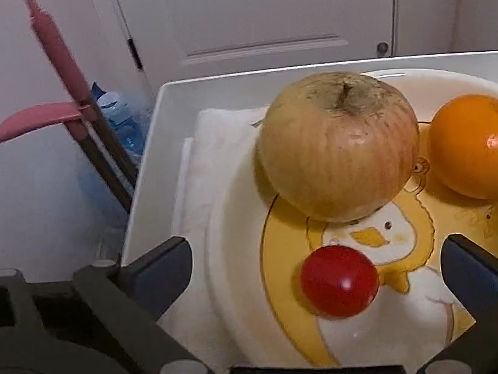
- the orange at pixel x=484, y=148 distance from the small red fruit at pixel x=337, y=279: 0.091 metres
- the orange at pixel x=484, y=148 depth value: 0.199 metres
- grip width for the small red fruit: 0.032 metres
